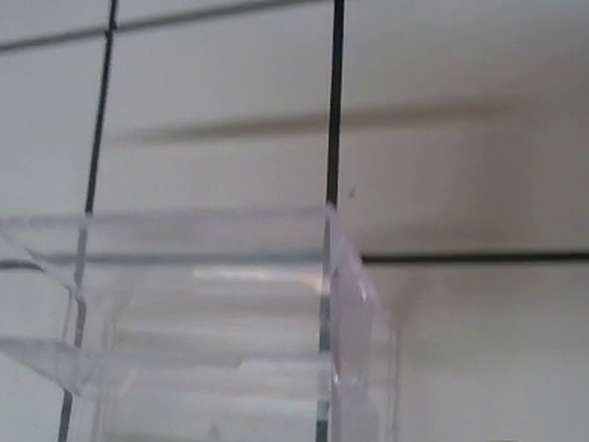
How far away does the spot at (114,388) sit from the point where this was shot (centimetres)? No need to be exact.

21 cm

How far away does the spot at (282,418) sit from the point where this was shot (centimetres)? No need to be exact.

19 cm

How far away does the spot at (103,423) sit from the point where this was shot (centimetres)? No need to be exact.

21 cm

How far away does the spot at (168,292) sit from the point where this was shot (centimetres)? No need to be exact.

22 cm

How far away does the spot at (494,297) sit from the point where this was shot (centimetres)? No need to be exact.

18 cm

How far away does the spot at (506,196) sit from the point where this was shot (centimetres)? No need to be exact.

18 cm

